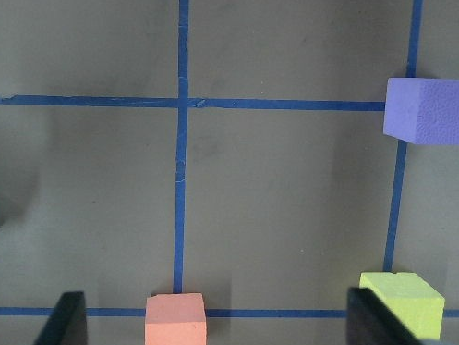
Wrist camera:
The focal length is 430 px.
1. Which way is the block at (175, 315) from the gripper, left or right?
Left
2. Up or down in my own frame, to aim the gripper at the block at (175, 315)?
Down
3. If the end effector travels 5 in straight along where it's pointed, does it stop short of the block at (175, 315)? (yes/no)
Yes
